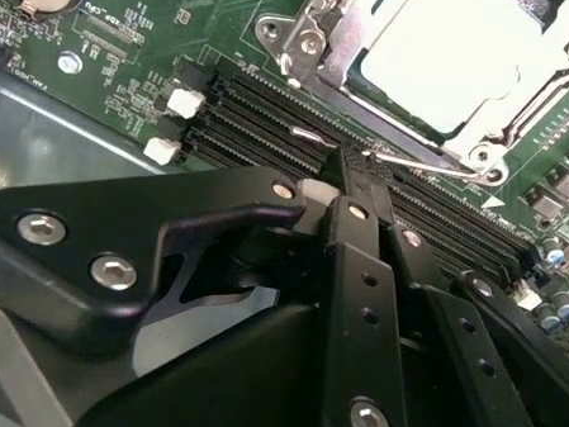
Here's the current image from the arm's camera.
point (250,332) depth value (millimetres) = 78
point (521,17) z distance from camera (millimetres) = 137
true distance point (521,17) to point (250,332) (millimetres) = 119
